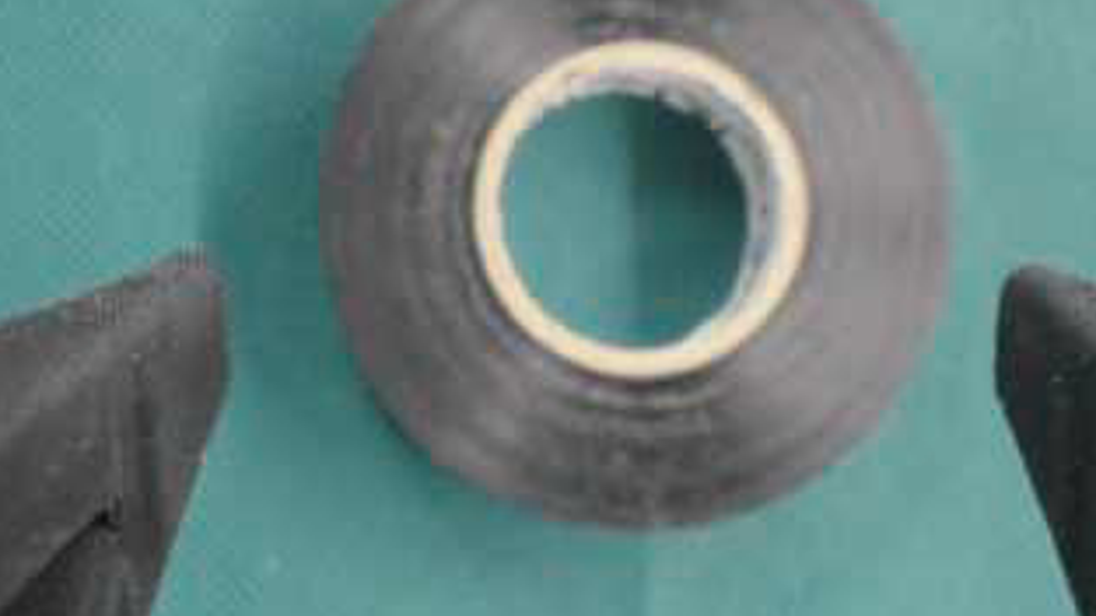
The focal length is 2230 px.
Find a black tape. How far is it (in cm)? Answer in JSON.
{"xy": [579, 442], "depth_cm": 24.4}
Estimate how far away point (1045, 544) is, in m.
0.267
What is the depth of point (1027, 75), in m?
0.273
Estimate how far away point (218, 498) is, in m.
0.256
